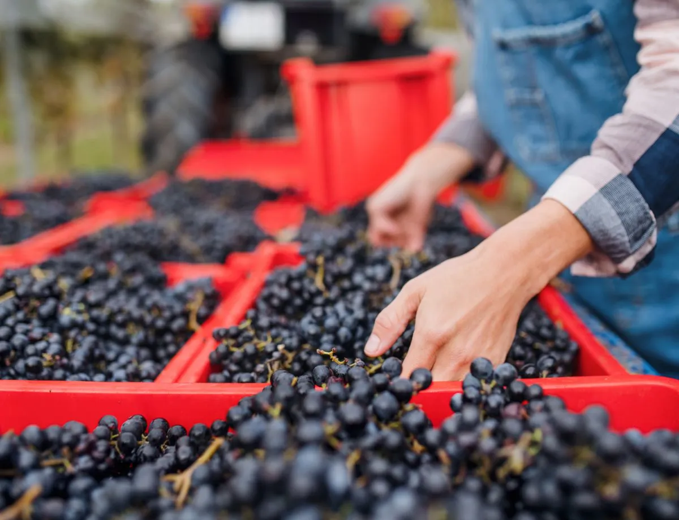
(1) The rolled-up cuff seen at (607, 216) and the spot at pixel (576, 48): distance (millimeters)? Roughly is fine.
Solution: 267 millimetres
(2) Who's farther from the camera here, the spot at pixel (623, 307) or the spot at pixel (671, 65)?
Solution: the spot at pixel (623, 307)
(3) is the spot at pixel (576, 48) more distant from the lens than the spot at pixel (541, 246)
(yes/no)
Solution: yes
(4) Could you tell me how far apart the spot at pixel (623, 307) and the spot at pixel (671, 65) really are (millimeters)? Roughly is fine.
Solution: 342 millimetres
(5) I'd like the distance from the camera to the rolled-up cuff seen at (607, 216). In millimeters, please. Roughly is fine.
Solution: 695 millimetres
